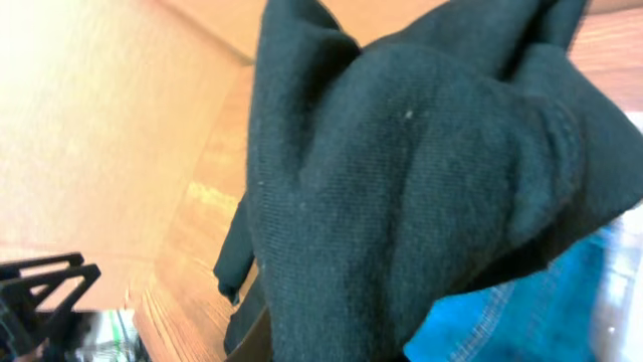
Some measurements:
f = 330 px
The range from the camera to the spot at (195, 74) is 92 centimeters.
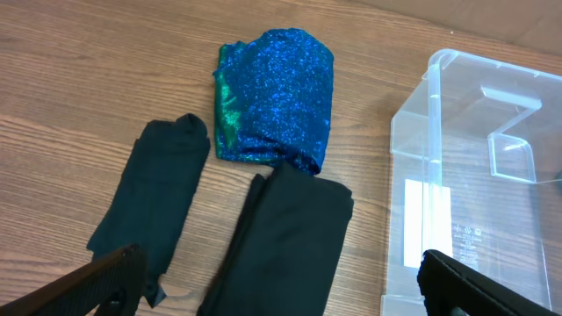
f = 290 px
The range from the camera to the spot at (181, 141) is 37 centimeters.
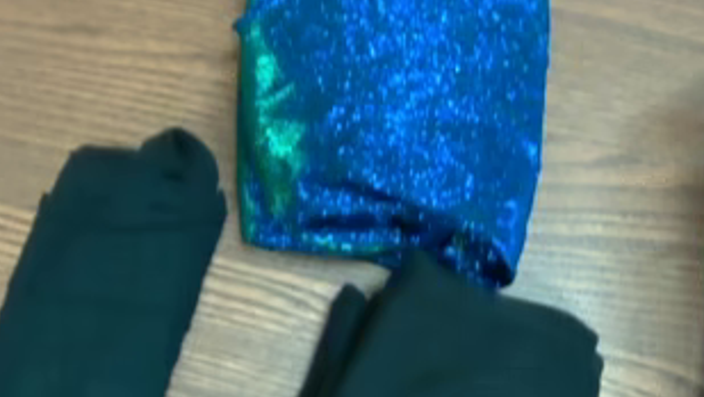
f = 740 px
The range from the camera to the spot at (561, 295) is 41 centimeters.
